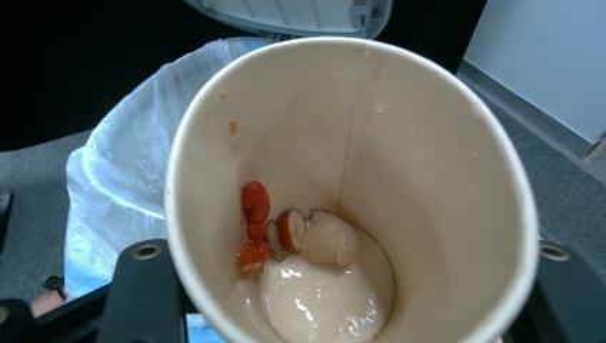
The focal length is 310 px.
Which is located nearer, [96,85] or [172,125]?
[172,125]

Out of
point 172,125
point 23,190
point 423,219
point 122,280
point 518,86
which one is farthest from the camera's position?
point 518,86

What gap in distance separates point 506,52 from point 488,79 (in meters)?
0.158

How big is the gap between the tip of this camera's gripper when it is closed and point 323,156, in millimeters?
31

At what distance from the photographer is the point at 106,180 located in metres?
0.202

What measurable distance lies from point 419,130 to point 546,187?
141.5 centimetres

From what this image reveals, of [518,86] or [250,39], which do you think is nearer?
[250,39]

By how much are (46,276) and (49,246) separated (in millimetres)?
121

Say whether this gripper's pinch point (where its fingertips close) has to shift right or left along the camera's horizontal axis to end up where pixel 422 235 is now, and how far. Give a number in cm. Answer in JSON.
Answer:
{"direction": "right", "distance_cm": 3.4}

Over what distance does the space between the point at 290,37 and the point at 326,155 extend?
0.192m

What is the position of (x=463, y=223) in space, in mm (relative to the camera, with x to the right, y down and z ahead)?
(44, 14, 85)

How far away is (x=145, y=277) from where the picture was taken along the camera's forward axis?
0.210 ft

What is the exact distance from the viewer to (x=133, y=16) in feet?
2.803

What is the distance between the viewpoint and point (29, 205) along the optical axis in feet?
3.994

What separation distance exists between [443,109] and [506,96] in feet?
5.679

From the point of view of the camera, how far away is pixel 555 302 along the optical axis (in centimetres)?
5.6

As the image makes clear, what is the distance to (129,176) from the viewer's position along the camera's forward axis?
0.226 meters

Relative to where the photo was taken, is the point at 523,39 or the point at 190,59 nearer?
the point at 190,59

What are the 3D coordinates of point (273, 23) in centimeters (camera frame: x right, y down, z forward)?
(-2.6, -13.4, 28.1)

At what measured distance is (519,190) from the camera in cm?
6.8

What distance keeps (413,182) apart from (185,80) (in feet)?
0.843

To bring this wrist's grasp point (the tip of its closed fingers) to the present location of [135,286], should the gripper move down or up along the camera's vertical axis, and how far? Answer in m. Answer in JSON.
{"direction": "down", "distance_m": 0.017}

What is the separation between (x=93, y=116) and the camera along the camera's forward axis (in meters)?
1.347

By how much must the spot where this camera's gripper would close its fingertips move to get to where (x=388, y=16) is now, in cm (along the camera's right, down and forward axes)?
(5.0, -11.3, 9.9)

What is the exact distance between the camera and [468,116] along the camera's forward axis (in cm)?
8.1

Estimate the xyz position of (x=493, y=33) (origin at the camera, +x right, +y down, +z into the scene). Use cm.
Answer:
(89.8, -64.6, 144.5)

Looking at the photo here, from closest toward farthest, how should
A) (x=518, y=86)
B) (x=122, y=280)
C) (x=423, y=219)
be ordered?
1. (x=122, y=280)
2. (x=423, y=219)
3. (x=518, y=86)
